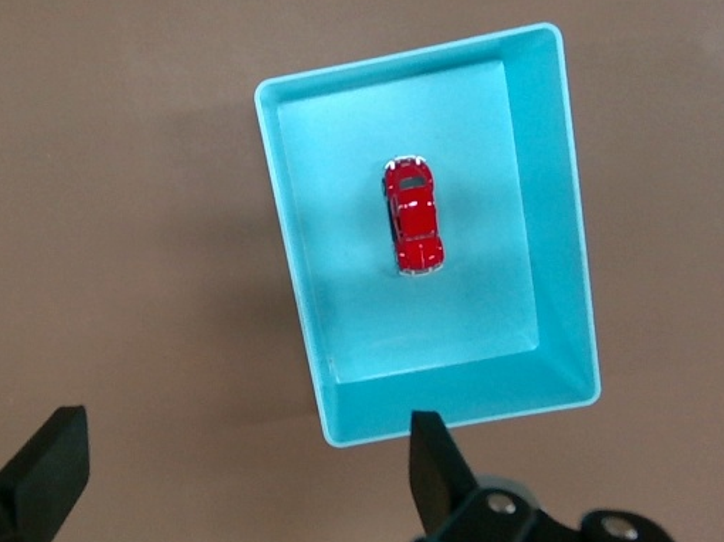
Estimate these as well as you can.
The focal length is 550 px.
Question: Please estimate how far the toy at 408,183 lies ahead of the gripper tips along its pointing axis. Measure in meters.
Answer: 0.351 m forward.

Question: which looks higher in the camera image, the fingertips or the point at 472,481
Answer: The fingertips.

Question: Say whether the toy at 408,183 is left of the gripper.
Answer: Nope.

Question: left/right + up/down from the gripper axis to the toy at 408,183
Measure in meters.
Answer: 0.123 m right, then 0.057 m up.

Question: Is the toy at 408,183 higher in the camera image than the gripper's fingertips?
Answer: Yep.

